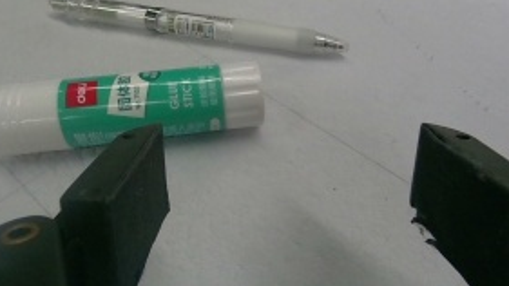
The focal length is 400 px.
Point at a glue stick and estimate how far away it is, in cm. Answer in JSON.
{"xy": [48, 114], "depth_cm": 13.3}
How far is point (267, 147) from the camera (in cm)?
15.3
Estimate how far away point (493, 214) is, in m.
0.07
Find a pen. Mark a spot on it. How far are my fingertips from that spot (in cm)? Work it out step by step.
Where the fingertips would meet: at (285, 150), depth ≈ 11.2 cm
Pen: at (243, 33), depth ≈ 18.7 cm
Ahead = object depth − fingertip depth = 18.7 − 11.2 = 7.5 cm
Right of the fingertips ≈ -1.4 cm
Down from the fingertips ≈ -5.1 cm
Straight-line distance = √(ahead² + right² + down²) = √(7.5² + (-1.4)² + (-5.1)²) = 9.2 cm
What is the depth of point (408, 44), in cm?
19.4
